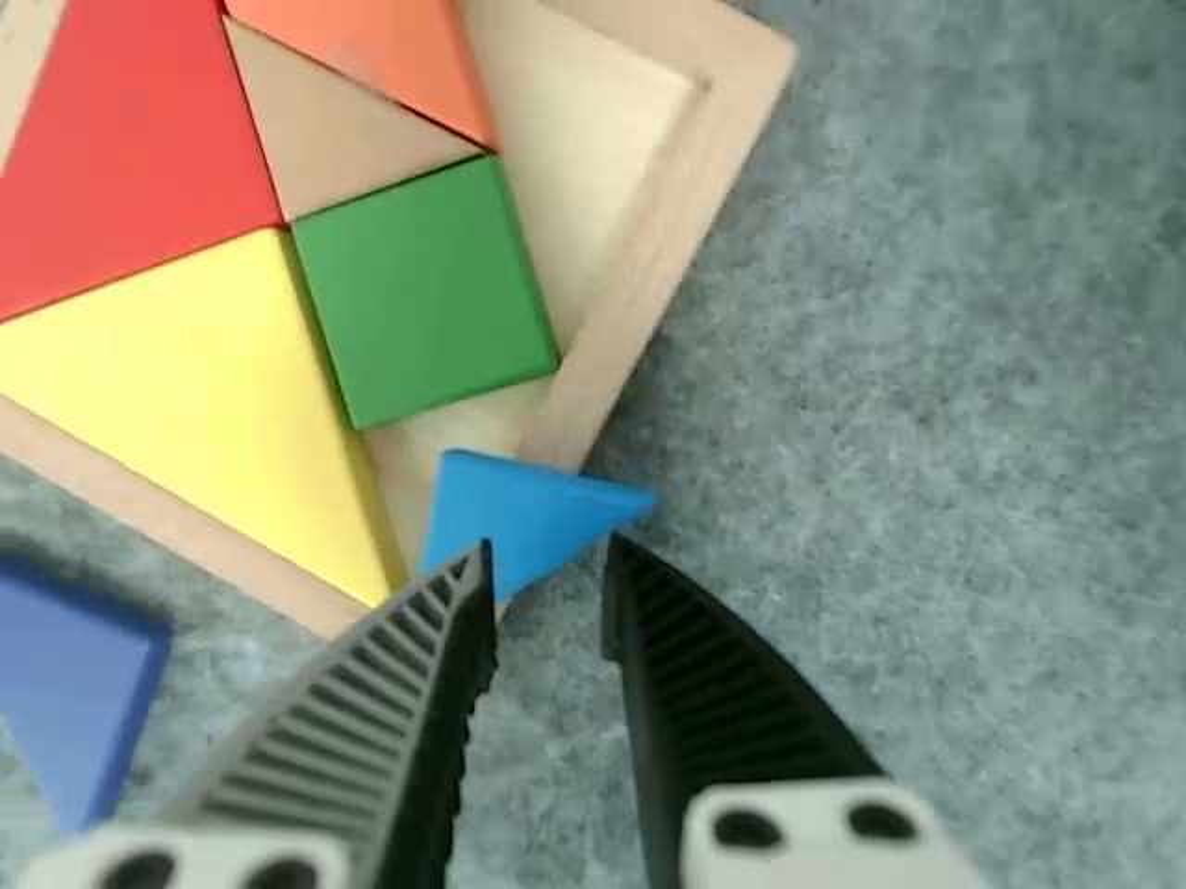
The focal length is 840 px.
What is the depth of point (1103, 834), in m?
0.138
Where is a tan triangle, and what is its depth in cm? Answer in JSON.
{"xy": [343, 139], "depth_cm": 13.3}
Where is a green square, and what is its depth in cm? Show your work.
Pixel: (423, 286)
Edge pixels: (392, 188), (458, 398)
Span in pixels = √((458 − 392)² + (398 − 188)²) = 220 px
True span ≈ 3.4 cm
Distance from the camera = focal length × true span ÷ span in pixels = 840 × 3.4 ÷ 220 = 13.0 cm
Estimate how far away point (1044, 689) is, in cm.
13.6
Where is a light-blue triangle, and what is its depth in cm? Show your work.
Pixel: (521, 510)
Edge pixels: (525, 587), (549, 467)
Span in pixels = √((549 − 525)² + (587 − 467)²) = 122 px
True span ≈ 1.9 cm
Distance from the camera = focal length × true span ÷ span in pixels = 840 × 1.9 ÷ 122 = 13.1 cm
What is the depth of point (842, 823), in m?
0.074
